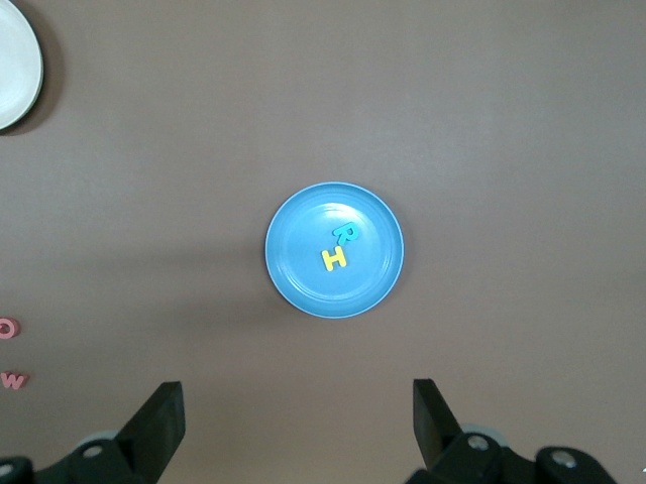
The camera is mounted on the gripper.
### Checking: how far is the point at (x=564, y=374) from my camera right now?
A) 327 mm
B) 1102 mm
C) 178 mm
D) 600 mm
D) 600 mm

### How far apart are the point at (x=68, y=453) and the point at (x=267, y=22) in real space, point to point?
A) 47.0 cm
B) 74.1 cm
B) 74.1 cm

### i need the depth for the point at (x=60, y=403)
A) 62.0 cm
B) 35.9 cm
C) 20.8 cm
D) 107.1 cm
A) 62.0 cm

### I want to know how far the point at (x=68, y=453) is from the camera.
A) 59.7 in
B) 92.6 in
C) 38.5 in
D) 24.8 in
D) 24.8 in

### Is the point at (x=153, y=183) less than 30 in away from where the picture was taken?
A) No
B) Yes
B) Yes

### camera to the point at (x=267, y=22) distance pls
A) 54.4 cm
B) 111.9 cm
A) 54.4 cm

